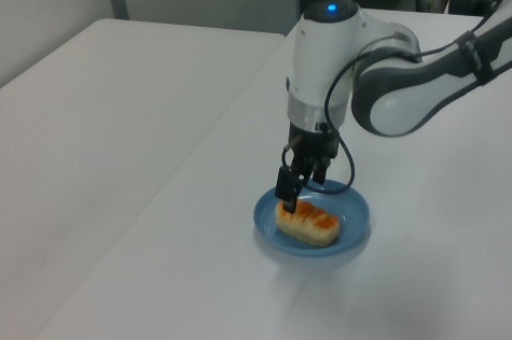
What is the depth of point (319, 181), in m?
1.11
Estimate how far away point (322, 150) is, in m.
0.98
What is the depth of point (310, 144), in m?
0.97
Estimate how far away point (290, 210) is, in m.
1.05
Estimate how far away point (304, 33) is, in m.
0.86
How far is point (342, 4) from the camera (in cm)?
85.2
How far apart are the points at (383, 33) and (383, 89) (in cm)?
10.5
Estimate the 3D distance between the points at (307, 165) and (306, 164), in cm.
0.6
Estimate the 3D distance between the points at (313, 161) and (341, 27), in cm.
24.5
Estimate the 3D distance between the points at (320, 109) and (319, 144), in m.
0.07
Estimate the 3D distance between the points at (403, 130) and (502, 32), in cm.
16.2
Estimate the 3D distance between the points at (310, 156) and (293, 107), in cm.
8.8
